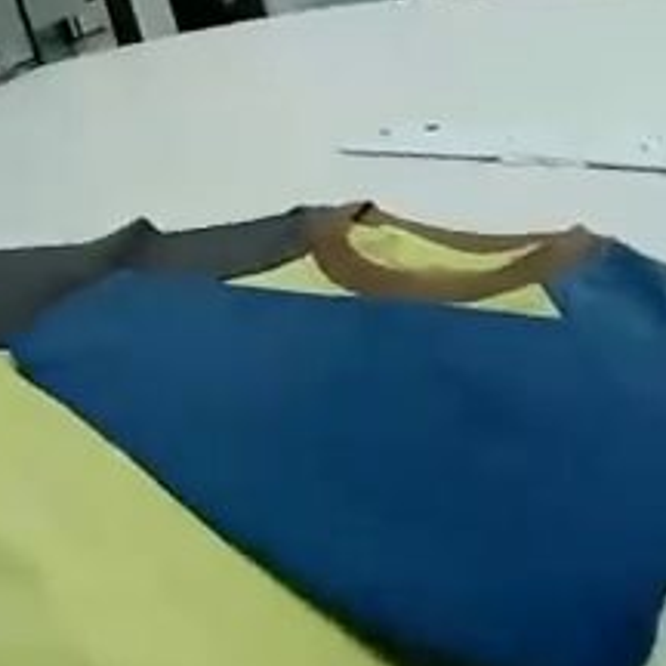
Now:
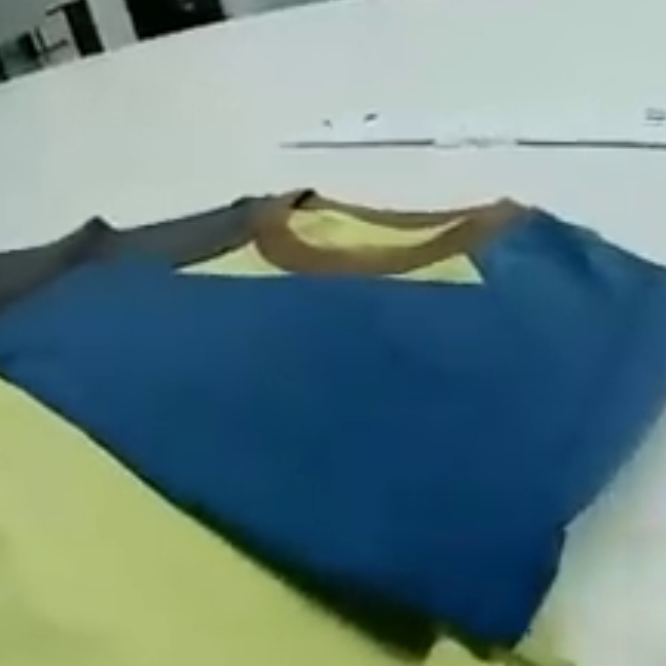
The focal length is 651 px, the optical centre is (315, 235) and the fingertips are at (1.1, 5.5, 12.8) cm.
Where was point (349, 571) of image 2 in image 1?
[423, 630]
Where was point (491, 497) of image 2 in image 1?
[575, 556]
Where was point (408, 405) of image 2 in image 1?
[483, 448]
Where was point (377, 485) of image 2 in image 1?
[450, 534]
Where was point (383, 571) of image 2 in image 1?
[461, 632]
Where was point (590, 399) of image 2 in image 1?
out of view
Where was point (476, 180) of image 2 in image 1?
[540, 201]
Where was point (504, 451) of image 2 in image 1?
[586, 505]
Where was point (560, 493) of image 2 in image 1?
[647, 554]
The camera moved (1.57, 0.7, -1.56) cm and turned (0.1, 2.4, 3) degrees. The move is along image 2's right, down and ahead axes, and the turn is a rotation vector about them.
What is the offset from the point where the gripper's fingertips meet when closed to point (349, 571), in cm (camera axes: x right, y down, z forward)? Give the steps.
Match in image 1: (423, 630)
Lens distortion: too large to triangulate
Depth ~ 14.4 cm
Right of the camera ~ 0.8 cm
Down from the camera ~ 8.2 cm
From the fingertips = (right, down, depth) - fingertips = (0.8, 8.2, 14.4) - (1.1, 5.5, 12.8) = (-0.3, 2.7, 1.6) cm
Would the fingertips close on that exact spot? no
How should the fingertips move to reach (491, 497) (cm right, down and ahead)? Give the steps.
Match in image 1: (575, 556)
Lens distortion: too large to triangulate
Depth ~ 15.2 cm
Right of the camera ~ 4.5 cm
Down from the camera ~ 6.7 cm
From the fingertips = (right, down, depth) - fingertips = (4.5, 6.7, 15.2) - (1.1, 5.5, 12.8) = (3.4, 1.2, 2.4) cm
Would the fingertips close on that exact spot? no
